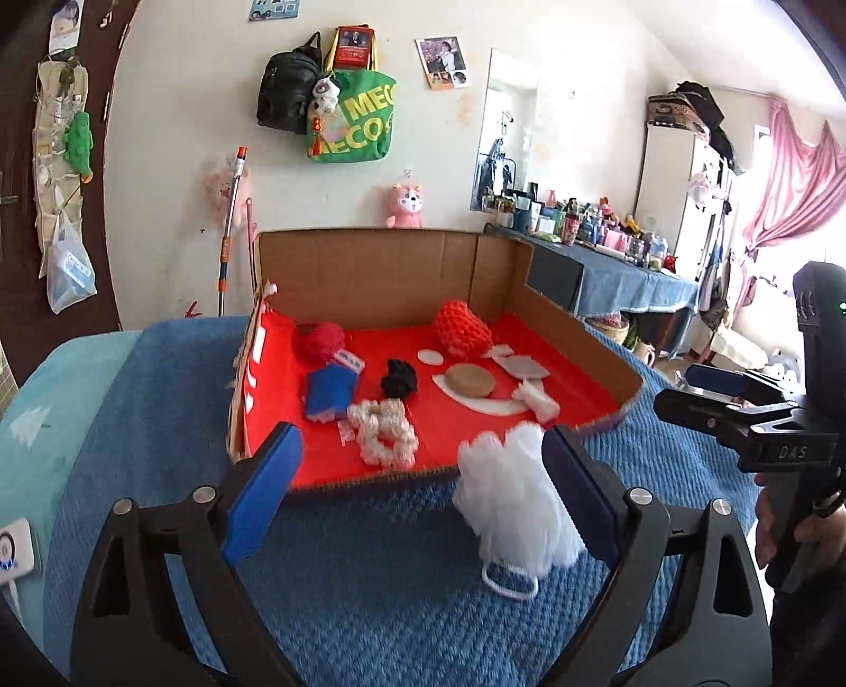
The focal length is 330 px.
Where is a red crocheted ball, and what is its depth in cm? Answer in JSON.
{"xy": [459, 330], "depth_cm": 38.5}
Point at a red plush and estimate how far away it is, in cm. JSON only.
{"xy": [315, 346], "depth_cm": 34.6}
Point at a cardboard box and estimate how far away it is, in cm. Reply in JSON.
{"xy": [350, 277], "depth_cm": 39.4}
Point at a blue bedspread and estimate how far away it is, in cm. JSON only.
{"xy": [368, 592], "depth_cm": 15.1}
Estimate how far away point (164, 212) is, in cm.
97.8
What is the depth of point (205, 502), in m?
0.061
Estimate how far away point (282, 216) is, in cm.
119.4
